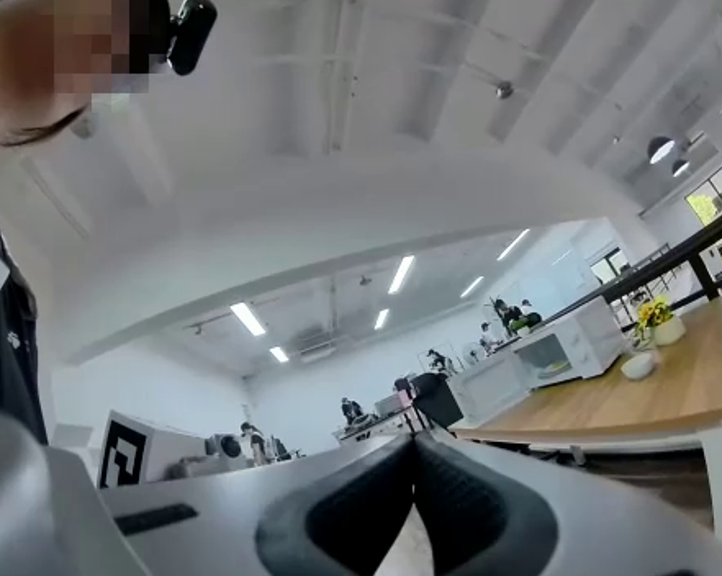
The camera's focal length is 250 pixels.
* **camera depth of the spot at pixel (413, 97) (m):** 2.4
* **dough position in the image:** Dough not visible
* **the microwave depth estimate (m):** 0.7
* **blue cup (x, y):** Not in view
